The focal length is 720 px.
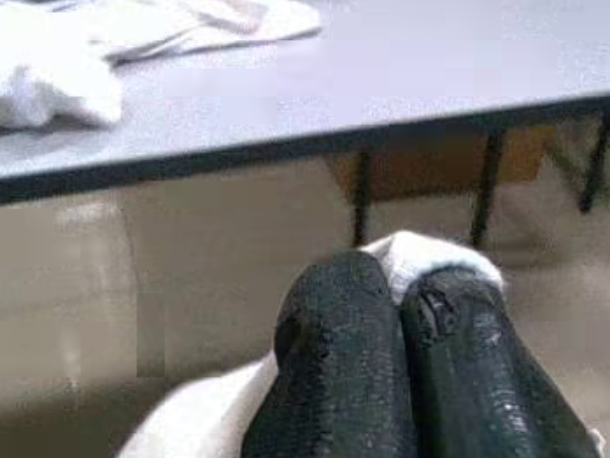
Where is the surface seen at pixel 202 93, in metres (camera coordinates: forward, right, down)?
(0.485, -0.069, -0.090)

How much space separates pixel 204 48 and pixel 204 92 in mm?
74

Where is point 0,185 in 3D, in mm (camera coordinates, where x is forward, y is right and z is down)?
(380, -158, -22)

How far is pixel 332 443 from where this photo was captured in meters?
0.06

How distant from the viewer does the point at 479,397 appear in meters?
0.06

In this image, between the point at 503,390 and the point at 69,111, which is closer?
the point at 503,390

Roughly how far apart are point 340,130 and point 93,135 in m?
0.15

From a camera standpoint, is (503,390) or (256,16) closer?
(503,390)

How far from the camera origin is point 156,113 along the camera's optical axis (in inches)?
17.91

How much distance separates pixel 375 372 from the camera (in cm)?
6.8

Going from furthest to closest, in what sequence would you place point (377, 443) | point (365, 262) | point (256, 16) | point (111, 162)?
point (256, 16)
point (111, 162)
point (365, 262)
point (377, 443)

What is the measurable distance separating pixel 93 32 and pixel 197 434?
1.380 ft

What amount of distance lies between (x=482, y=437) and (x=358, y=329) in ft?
0.06

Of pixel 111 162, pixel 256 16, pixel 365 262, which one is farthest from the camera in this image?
pixel 256 16

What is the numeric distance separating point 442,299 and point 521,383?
0.051 ft

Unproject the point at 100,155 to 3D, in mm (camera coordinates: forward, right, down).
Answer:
(404, -113, -40)

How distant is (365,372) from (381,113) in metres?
0.42

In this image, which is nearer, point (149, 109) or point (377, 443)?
point (377, 443)

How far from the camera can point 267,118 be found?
46.8 cm

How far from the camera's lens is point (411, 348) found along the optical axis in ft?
0.25

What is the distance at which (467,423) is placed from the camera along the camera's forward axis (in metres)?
0.06

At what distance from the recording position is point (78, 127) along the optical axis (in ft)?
1.39

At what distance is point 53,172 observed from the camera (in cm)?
38.7
